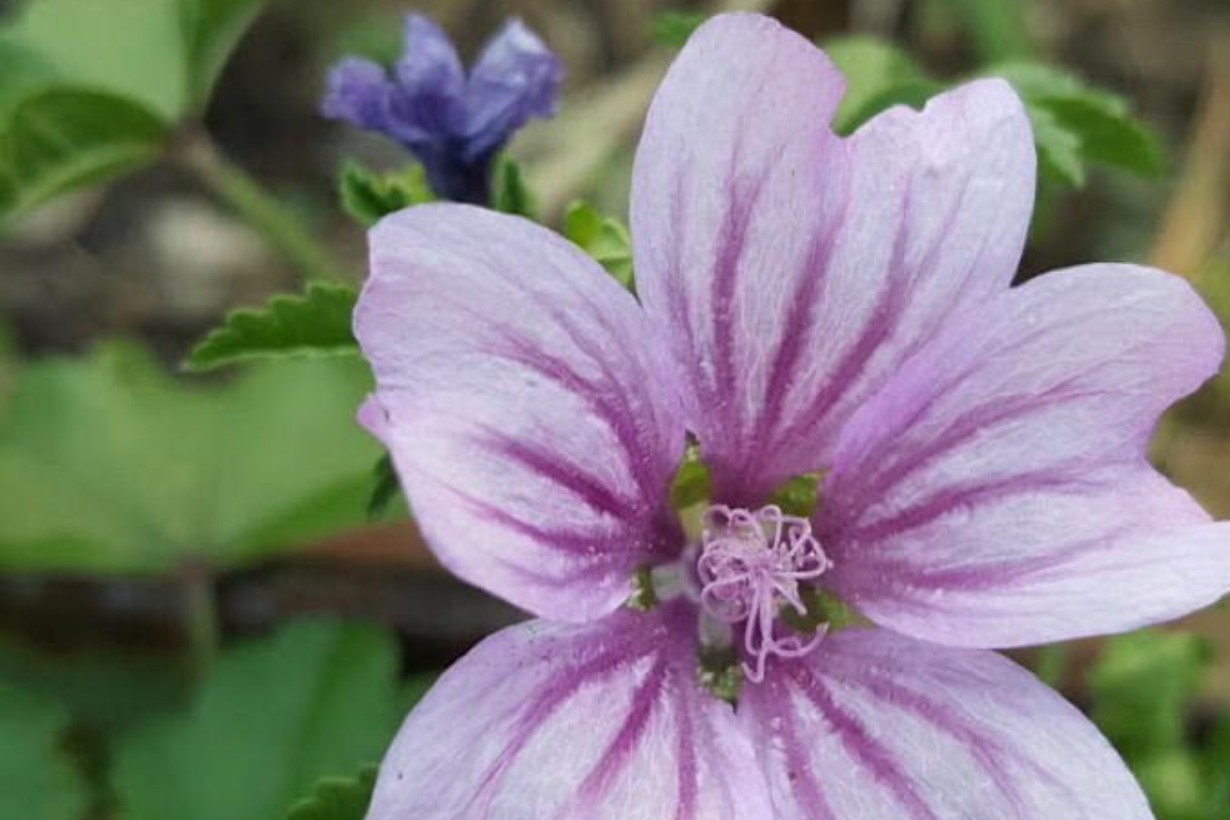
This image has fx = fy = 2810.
Input: How far apart, point to point, are the flower petal @ (809, 241) and pixel (319, 407)? Round it. Spell it out.
Output: seven centimetres
Input: what is distance between pixel (440, 274) and pixel (926, 653)
Round it. Spell it out.
Output: three centimetres
Input: Camera distance of pixel (245, 802)? Round it. Spell it out.
Output: sixteen centimetres
Input: How far apart are pixel (245, 802) and the pink mallow flower @ (895, 533) in real space, point to point? Round it. Spell it out.
Output: six centimetres
Input: Could you estimate how far the flower petal @ (809, 241) is from the camera? Round it. Spell it out.
Output: twelve centimetres
Input: the depth at the pink mallow flower @ (895, 533)? Round it. Spell it out.
Output: twelve centimetres
Input: How far is pixel (319, 407) from me, looking through this camera? Round it. Spell it out.
Output: eighteen centimetres
Input: Could you estimate how far pixel (926, 653) is from the camera? Round it. Spell it out.
Output: twelve centimetres
